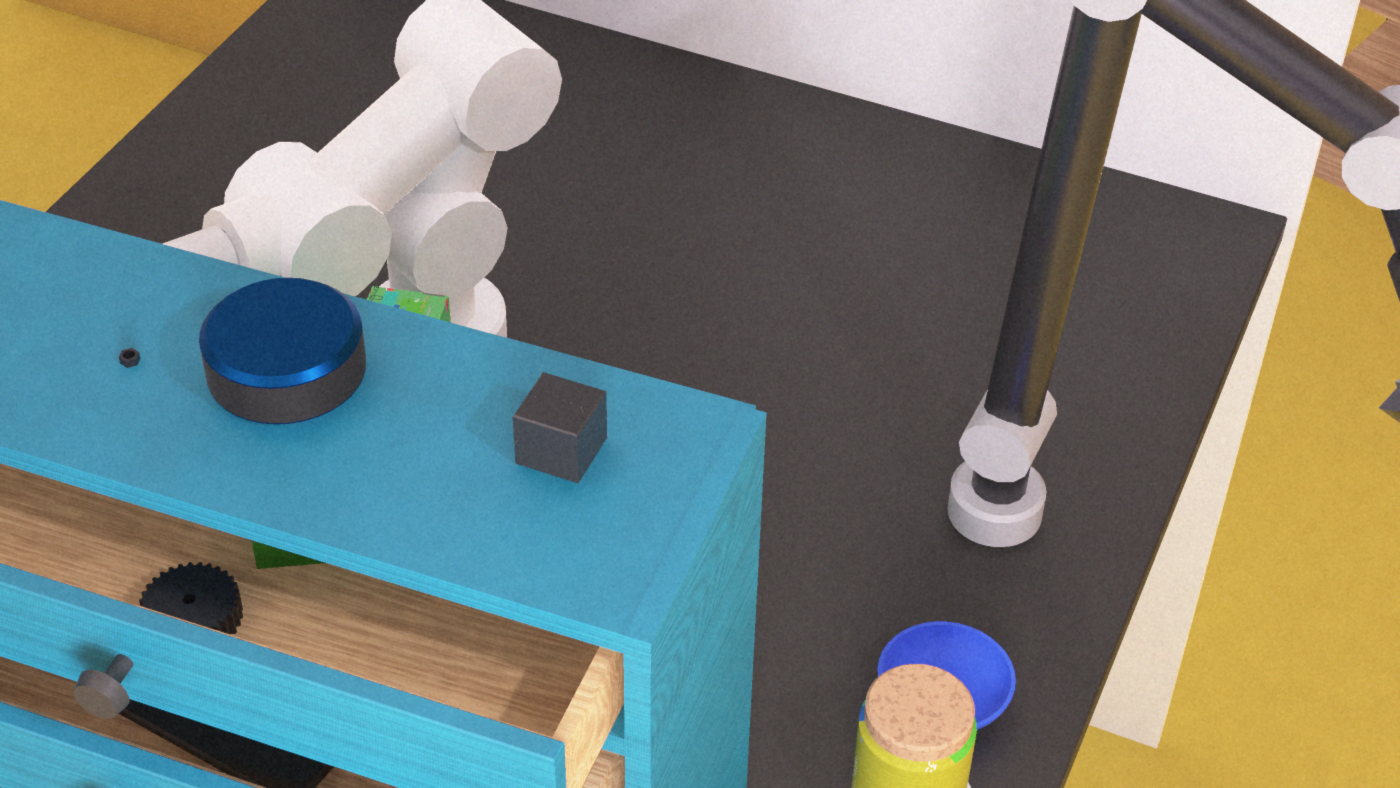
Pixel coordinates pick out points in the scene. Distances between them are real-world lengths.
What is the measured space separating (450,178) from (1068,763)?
2.089 ft

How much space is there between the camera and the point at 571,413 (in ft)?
3.634

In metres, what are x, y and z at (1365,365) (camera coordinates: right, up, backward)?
(0.904, 0.039, -2.970)

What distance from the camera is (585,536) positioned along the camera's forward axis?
1.096 metres

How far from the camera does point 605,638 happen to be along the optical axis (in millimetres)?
1058

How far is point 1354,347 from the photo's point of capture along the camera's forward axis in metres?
2.995

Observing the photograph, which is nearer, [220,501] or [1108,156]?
[220,501]

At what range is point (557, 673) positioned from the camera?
113.5 cm

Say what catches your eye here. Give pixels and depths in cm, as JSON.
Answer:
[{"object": "gear", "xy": [196, 596], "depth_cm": 114.8}, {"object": "jar", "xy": [915, 731], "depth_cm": 139.2}]

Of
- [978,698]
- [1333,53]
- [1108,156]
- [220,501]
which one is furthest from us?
[1108,156]

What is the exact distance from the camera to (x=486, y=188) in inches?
77.54

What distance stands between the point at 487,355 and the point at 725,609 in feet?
0.622

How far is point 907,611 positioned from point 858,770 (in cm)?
20.9

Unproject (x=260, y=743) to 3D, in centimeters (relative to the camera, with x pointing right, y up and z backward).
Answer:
(-23.9, -19.0, -119.1)

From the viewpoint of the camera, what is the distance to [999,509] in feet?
5.415

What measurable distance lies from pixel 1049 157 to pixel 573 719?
0.569 metres

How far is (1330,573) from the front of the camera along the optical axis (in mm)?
2700

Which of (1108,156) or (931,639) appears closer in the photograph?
(931,639)
